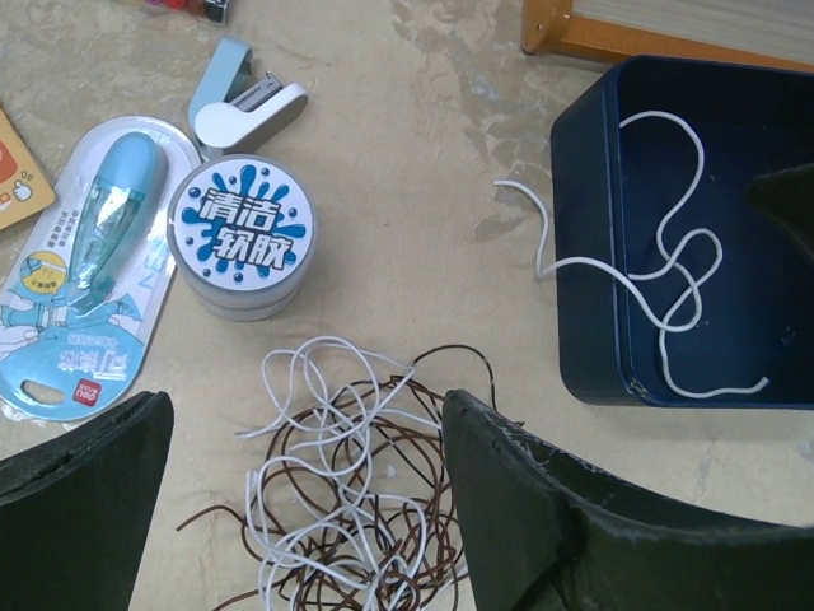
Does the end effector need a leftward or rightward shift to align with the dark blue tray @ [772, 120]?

right

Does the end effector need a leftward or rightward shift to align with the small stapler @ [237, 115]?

left

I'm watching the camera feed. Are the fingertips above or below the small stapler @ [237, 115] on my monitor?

below

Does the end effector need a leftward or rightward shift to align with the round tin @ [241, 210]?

left

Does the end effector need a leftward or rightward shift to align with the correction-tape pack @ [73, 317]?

left

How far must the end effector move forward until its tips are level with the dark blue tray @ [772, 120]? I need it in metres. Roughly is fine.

roughly 0.24 metres

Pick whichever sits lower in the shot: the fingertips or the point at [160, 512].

the point at [160, 512]

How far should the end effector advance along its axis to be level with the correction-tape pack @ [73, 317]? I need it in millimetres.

roughly 105 millimetres

